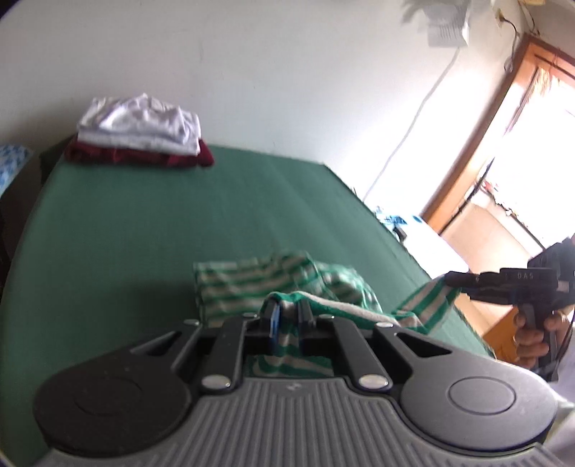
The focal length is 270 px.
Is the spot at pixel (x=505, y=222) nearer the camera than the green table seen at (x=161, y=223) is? no
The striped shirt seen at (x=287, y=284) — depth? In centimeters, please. 29.3 cm
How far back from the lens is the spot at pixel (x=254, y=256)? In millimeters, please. 407 mm
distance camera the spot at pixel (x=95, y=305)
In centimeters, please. 22.4 cm
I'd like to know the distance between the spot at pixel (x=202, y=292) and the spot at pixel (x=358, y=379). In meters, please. 0.240 m
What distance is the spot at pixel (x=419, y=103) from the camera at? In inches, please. 35.0 in
